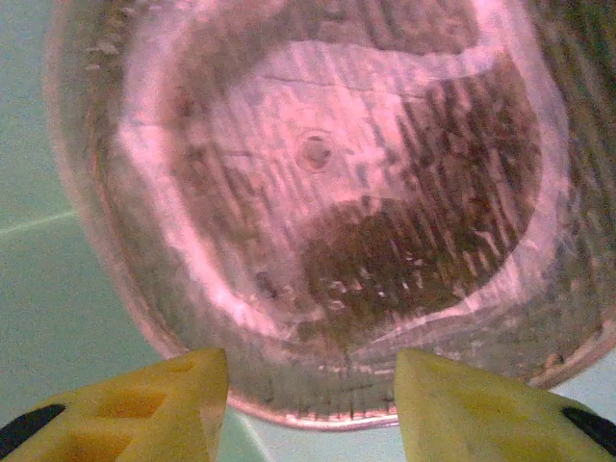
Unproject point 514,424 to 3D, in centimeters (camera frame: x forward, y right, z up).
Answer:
(6.0, 3.3, -3.1)

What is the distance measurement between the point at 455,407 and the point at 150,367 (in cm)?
6.0

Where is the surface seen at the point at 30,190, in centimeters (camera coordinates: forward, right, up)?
(21.2, -15.6, 2.3)

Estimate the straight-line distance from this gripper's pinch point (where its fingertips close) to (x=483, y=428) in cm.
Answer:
4.4

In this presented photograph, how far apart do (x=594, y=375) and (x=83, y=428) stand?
13.8 cm

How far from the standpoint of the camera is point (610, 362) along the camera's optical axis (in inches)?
4.46

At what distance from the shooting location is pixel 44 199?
0.21m

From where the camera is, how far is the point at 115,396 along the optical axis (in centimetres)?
7.0

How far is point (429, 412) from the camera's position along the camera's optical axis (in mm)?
69

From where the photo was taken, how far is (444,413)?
0.06 meters

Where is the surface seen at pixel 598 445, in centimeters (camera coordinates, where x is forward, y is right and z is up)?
(5.5, 4.2, -3.1)

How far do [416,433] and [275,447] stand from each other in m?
0.13

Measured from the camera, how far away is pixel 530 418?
0.202 feet

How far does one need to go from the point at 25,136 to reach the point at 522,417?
0.813 ft

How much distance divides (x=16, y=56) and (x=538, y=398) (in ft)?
0.83

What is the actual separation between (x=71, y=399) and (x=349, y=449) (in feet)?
0.43

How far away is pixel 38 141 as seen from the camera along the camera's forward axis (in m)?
0.20

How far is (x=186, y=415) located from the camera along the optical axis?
2.60 inches

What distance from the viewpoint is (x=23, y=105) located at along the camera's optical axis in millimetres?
196

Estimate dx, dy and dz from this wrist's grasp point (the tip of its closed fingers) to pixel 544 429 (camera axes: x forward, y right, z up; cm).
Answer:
(-3.5, 3.6, 0.2)

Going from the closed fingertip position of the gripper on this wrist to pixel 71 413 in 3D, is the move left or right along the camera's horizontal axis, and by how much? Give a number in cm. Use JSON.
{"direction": "left", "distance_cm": 4.0}
